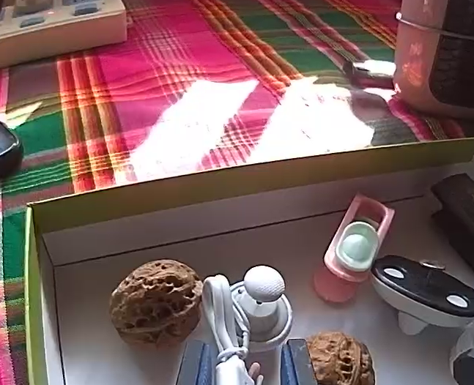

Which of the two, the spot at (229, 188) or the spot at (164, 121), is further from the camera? The spot at (164, 121)
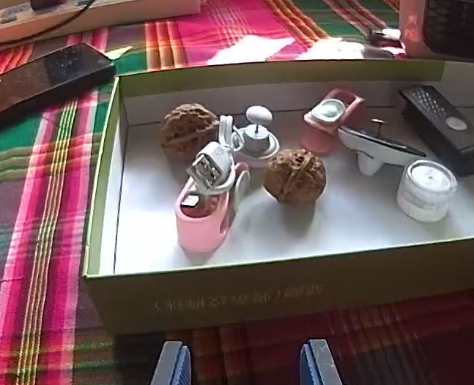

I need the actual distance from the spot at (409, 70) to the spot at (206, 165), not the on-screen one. 15.7 cm
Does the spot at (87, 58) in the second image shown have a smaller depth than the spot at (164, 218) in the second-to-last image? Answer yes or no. No
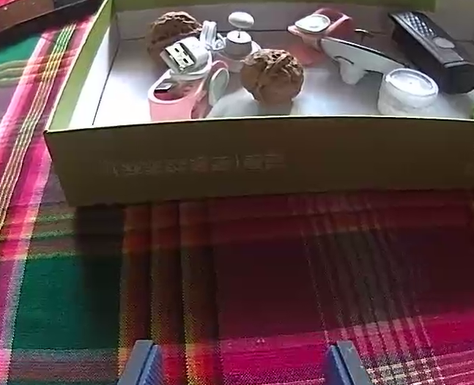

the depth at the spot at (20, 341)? 12.6 cm
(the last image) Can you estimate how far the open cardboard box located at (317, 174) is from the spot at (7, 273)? 11.7 cm
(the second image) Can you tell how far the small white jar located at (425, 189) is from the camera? 19.2 cm
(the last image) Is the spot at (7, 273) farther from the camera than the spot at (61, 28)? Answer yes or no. No
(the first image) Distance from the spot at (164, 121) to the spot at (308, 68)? 12.2 cm
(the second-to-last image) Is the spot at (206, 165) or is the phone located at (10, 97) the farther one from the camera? The phone located at (10, 97)
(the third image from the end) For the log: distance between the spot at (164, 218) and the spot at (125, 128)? 8.7 cm
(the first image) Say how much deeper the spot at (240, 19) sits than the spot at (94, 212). 21.2 cm
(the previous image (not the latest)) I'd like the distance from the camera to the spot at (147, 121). 26.2 cm
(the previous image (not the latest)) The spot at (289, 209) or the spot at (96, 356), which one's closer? The spot at (96, 356)
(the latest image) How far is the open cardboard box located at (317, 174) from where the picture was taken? 15.9 cm
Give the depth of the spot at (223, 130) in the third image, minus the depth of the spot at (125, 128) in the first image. -9.2 cm
